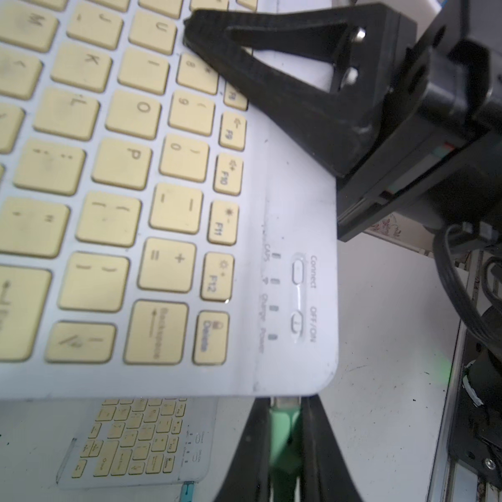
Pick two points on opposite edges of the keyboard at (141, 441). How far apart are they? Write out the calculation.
True span: about 14.9 cm
Edge pixels: (70, 444), (212, 439)
Span in the image = sqrt((212 - 70)^2 + (444 - 439)^2) = 142 px
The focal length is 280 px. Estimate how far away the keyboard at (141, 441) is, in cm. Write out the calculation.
Distance from the camera = focal length * true span / span in the image = 280 * 14.9 / 142 = 29.4 cm
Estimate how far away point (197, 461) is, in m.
0.291
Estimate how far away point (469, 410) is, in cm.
33.3
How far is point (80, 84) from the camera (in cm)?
8.9
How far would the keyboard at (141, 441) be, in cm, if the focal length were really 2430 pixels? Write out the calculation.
Distance from the camera = focal length * true span / span in the image = 2430 * 14.9 / 142 = 255.0 cm
